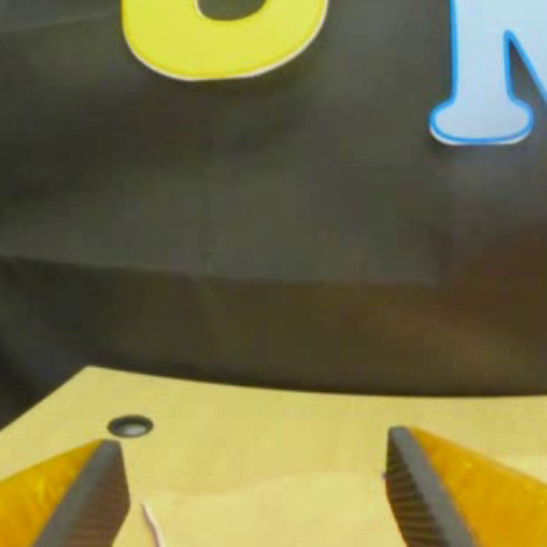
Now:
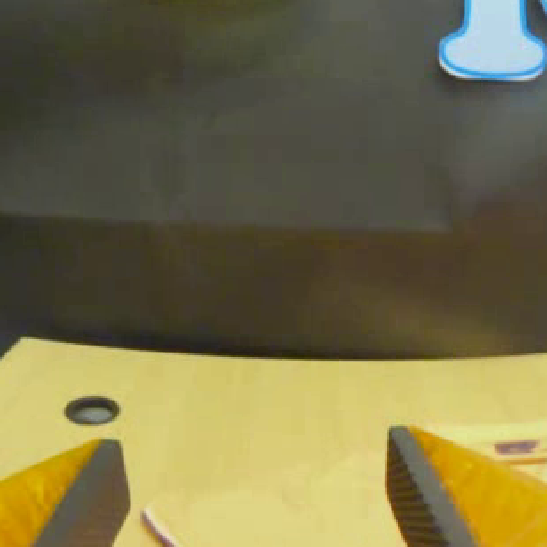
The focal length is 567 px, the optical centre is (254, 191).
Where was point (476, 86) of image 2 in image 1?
[467, 151]
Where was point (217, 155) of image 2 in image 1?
[242, 217]
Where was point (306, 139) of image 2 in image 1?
[316, 203]
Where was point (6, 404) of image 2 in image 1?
[56, 421]
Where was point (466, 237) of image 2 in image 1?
[462, 287]
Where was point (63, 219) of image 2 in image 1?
[119, 270]
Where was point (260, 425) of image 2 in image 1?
[262, 445]
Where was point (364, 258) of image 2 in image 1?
[369, 306]
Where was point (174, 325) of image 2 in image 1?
[211, 360]
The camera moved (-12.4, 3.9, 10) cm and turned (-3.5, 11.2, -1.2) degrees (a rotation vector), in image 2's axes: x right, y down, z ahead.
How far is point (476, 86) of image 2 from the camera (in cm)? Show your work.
Match in image 1: (467, 151)
Lens distortion: too large to triangulate
Depth by eye: about 61.2 cm
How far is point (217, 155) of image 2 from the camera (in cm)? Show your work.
Match in image 1: (242, 217)
Lens distortion: small
With the camera's turn undone = (242, 217) rotated by (3.5, -11.2, 1.2) degrees = (129, 181)
Shift in x = 129 - 217 = -88 px
Pixels from centre = 129 - 254 = -125 px
Depth = (focal length * move right - pixels from centre * move ahead) / shift = (567 * (-12.4) - (-125) * 10) / (-88) = (-7030.8 - (-1250)) / (-88) = -5780.8 / (-88) = 65.7 cm
